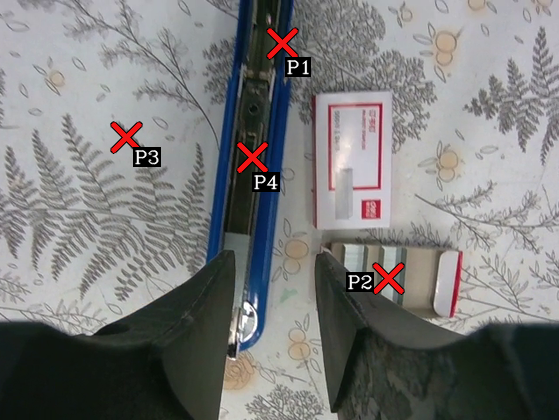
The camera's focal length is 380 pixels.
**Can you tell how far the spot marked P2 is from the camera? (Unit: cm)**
20.5 cm

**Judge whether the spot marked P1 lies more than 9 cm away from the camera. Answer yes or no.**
yes

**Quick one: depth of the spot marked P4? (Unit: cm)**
17.7 cm

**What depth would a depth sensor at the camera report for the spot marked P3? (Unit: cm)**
20.2 cm

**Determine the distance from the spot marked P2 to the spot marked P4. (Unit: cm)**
9.8 cm

